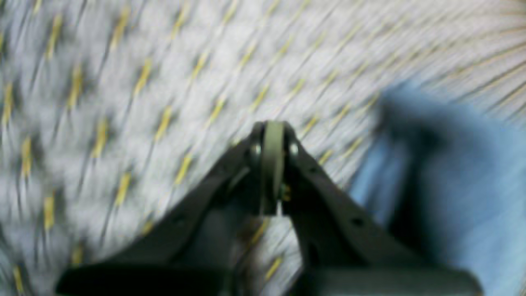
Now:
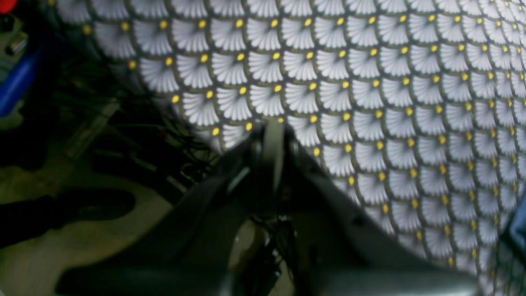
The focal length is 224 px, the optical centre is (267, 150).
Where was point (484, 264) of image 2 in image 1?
out of view
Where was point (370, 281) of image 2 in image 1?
on the gripper
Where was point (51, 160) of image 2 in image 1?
out of view
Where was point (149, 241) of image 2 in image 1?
on the gripper
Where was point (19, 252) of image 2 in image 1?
out of view
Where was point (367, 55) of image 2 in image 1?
out of view
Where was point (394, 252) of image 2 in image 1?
on the gripper
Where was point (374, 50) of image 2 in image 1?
out of view
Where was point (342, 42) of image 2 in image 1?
out of view
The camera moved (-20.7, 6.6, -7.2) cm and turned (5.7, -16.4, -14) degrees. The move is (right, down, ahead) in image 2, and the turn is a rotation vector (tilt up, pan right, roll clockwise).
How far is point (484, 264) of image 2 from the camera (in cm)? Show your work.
Same point in image 1: out of view, so can't triangulate
Estimated depth ~ 19.8 cm
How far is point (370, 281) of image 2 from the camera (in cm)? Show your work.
Same point in image 1: it moves with the camera, so can't triangulate
Estimated depth ~ 3.8 cm
